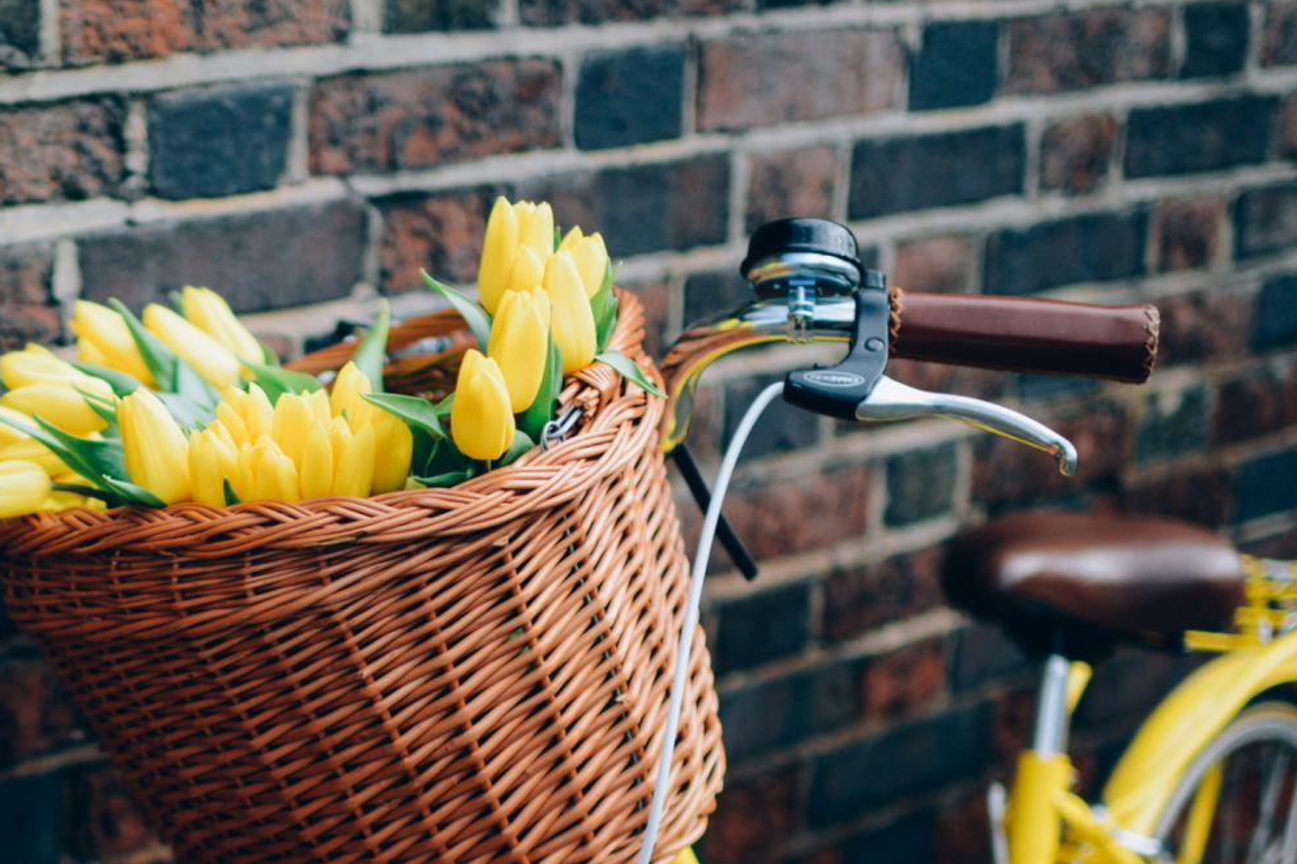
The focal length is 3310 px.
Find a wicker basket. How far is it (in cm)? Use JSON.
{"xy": [396, 684], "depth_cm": 144.4}
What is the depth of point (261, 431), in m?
1.477
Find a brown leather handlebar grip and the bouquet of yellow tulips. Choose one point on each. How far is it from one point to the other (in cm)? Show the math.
Brown leather handlebar grip: at (1024, 336), depth ≈ 160.5 cm
Bouquet of yellow tulips: at (270, 411), depth ≈ 149.3 cm
Offset across the image ≈ 36.9 cm
Depth offset = 160.5 - 149.3 = 11.2 cm
Distance = √(offset across the image² + depth offset²) = √(36.9² + 11.2²) = 38.6 cm
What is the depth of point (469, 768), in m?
1.467
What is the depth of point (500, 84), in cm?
196.4
